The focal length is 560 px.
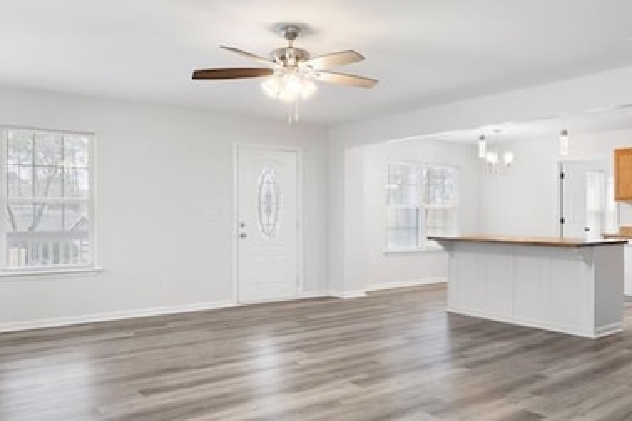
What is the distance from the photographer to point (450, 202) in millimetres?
9851

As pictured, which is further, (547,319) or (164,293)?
(164,293)

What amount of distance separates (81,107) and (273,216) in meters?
2.69

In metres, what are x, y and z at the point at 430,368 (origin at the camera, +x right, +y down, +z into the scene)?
(0.87, 1.20, 4.19)

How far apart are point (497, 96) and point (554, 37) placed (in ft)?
5.91

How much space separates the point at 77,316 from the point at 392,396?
158 inches

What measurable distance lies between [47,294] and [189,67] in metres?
2.94

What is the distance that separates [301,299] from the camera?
7.70 metres

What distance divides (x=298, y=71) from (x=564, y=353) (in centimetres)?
315

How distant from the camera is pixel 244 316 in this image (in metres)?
6.47

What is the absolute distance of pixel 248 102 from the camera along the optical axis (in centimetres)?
644

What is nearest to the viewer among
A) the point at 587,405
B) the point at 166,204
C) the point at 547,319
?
the point at 587,405

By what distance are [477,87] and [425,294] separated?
11.7 feet

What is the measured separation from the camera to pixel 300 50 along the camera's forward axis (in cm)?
390

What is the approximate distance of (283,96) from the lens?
3.90 meters

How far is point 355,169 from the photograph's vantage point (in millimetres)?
7978

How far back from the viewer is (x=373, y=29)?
381 cm

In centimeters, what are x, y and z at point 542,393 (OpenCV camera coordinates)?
(148, 120, 356)

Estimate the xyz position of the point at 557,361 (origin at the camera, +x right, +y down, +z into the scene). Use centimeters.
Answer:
(191, 120, 431)

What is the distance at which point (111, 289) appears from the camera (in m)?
6.37

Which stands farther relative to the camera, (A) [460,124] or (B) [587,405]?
(A) [460,124]

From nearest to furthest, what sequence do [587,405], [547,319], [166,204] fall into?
[587,405] < [547,319] < [166,204]

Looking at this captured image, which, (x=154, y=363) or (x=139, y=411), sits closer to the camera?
(x=139, y=411)
